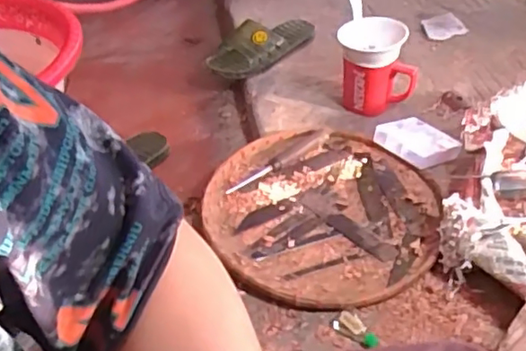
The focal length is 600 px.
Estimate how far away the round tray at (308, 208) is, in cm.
74.3
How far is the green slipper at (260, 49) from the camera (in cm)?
105.6
